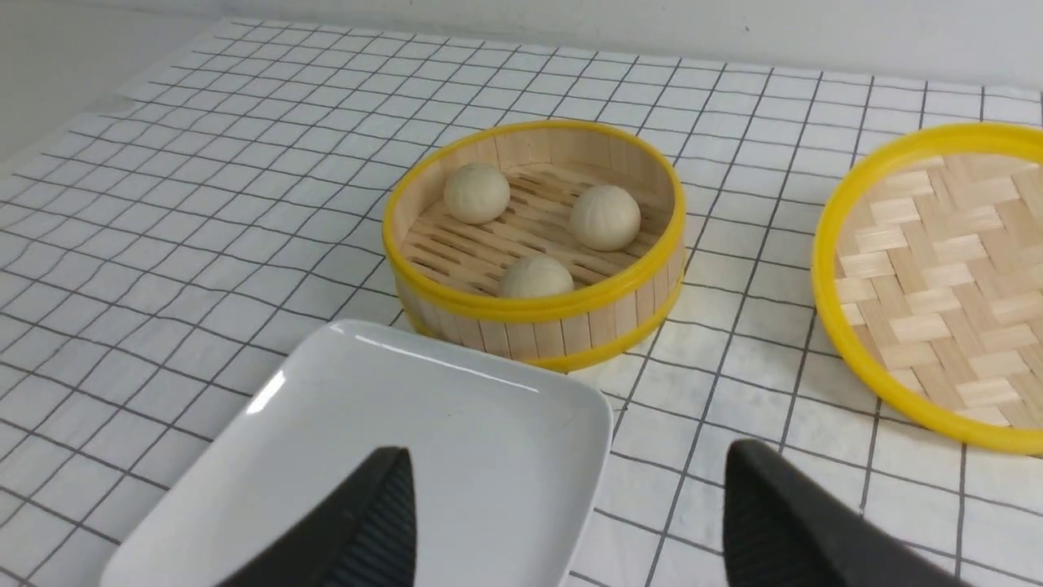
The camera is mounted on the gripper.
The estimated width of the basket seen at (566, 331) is two hundred ten millimetres.
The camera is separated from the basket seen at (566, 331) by four hundred seventy-six millimetres.
